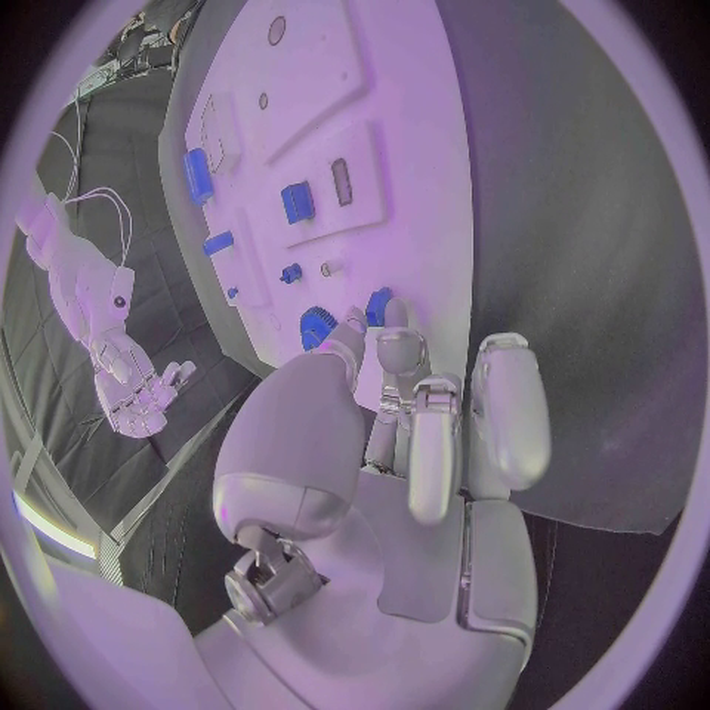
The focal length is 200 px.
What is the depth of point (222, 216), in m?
0.230
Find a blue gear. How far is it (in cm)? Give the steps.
Pixel: (317, 324)
Endpoints: (302, 338), (328, 312)
Apparent size = √((328 - 302)² + (338 - 312)²) = 37 px
Physical size ≈ 3.9 cm
Depth = focal length · physical size / apparent size = 200 · 3.9 / 37 = 21.1 cm
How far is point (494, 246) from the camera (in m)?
0.095
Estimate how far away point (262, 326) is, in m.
0.315
